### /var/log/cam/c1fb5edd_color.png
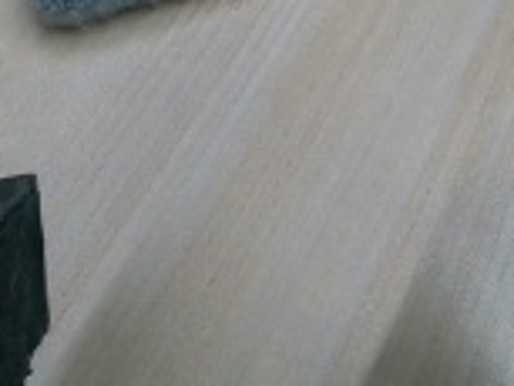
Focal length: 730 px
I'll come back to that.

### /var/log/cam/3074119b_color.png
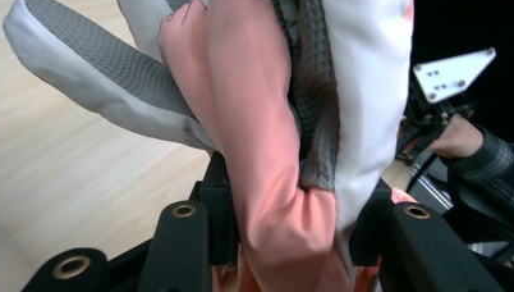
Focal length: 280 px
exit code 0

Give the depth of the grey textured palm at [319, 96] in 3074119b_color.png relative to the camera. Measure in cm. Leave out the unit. 7.0
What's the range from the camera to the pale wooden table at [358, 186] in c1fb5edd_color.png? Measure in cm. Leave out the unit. 13.1
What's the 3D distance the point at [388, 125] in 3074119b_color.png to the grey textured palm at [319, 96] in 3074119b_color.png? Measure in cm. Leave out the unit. 1.8
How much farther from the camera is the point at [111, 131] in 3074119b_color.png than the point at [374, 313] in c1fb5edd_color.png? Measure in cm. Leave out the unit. 19.1
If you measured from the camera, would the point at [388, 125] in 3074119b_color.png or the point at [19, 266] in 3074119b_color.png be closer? point at [388, 125] in 3074119b_color.png
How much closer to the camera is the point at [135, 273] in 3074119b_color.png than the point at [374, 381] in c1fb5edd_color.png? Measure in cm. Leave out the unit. 5.3
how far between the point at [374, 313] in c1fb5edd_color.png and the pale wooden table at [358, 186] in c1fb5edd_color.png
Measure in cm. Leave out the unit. 2.3
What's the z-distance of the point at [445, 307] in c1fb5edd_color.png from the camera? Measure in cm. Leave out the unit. 12.4
